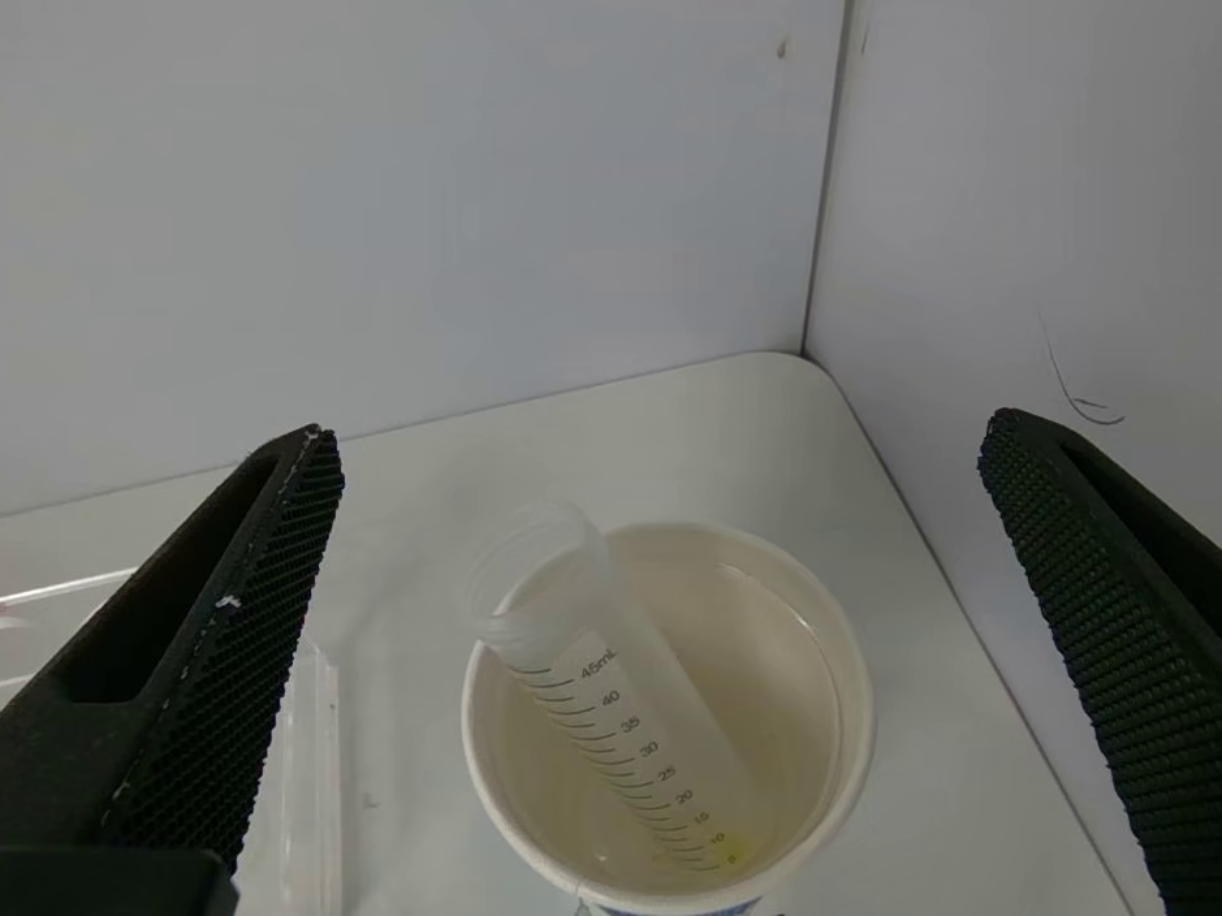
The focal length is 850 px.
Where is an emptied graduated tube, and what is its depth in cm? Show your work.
Position in the image: (574, 639)
Edges: (572, 741), (674, 654)
Size in pixels = √((674 - 572)² + (741 - 654)²) = 134 px
Physical size ≈ 2.7 cm
Distance = focal length · physical size / size in pixels = 850 · 2.7 / 134 = 17.1 cm
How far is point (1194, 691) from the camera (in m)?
0.080
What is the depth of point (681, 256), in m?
0.301
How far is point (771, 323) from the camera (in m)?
0.334
